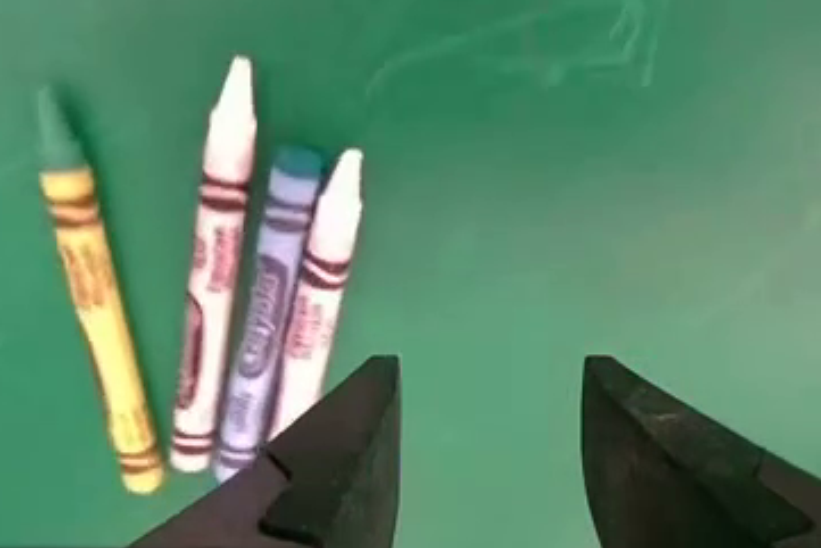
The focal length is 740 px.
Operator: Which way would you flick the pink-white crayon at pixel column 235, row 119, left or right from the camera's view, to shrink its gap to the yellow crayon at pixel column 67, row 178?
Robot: Left.
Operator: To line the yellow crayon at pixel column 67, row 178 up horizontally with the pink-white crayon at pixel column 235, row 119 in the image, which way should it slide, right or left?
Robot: Right.
